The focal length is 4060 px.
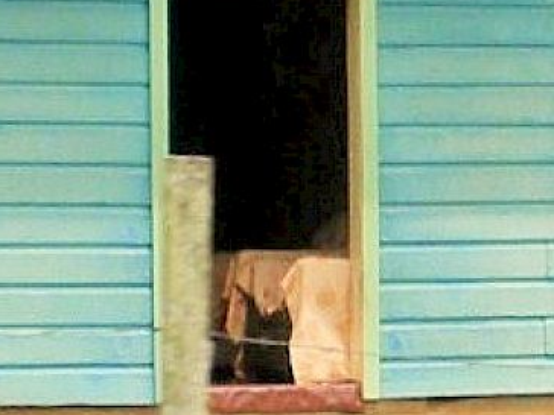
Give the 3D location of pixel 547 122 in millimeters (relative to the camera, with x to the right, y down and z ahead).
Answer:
(1188, -376, 18056)

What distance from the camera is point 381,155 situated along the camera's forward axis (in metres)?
17.8

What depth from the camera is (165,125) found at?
17.2 m

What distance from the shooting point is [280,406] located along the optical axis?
693 inches

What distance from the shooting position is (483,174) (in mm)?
17972

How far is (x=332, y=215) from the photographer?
19.1m

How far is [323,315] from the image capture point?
18.0 metres

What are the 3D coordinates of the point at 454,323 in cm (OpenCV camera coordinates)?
(78, 51, 1799)

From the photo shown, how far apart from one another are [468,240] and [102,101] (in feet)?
6.15

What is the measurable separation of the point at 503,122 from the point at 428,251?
0.66 m

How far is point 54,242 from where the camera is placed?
56.1 feet

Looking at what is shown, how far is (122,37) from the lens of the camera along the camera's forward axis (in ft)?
56.3

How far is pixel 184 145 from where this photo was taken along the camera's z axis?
2079 cm

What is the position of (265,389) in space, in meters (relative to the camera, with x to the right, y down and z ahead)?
(-0.05, 0.79, 17.59)
